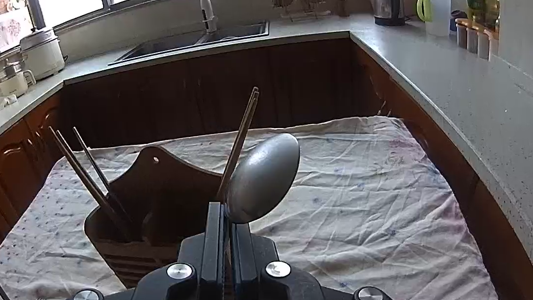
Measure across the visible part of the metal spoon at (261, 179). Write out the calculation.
Actual size ≈ 3.8 cm
Edges: (230, 220), (294, 137)
Size in the image = √((294 − 230)² + (220 − 137)²) = 105 px
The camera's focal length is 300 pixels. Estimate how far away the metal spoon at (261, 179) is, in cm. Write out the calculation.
Distance from the camera = focal length × actual size / size in the image = 300 × 3.8 / 105 = 10.9 cm
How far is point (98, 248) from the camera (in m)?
0.284
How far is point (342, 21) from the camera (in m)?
1.282
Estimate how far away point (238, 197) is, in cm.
10.2
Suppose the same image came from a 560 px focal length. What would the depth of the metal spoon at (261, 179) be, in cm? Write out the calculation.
Distance from the camera = focal length × actual size / size in the image = 560 × 3.8 / 105 = 20.3 cm
